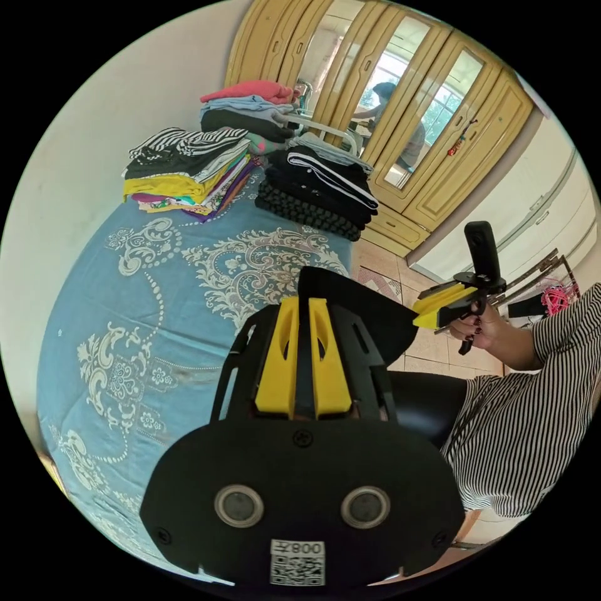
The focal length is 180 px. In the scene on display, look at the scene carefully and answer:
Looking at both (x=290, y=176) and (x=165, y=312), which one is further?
(x=290, y=176)

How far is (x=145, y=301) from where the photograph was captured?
1.491 ft

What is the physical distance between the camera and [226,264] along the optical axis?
22.94 inches

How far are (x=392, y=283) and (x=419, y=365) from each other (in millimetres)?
944

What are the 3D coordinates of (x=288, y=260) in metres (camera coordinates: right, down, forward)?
(-0.052, -0.175, 0.654)

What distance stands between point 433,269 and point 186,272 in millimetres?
2612

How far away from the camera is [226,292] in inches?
21.44

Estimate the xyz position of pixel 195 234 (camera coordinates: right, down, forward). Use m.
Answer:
(-0.434, -0.290, 0.599)

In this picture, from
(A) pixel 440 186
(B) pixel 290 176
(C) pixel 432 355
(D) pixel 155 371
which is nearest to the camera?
(D) pixel 155 371

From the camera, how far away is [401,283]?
187.8 cm

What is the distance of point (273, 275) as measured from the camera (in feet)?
2.014

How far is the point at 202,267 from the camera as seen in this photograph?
0.555 m

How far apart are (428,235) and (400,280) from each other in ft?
2.190

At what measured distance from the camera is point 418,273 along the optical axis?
2.094 m

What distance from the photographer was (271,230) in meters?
0.696

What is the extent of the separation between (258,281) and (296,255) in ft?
0.622

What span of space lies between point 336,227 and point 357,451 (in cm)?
81.0

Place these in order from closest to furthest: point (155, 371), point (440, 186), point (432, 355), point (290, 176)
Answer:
point (155, 371)
point (290, 176)
point (440, 186)
point (432, 355)

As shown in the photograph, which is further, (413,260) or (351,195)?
(413,260)

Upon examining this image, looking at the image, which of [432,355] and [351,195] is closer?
[351,195]

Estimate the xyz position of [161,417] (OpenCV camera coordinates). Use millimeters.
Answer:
(-403, 317, 344)

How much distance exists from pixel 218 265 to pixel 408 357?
176.6 centimetres

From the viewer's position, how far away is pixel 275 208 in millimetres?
715
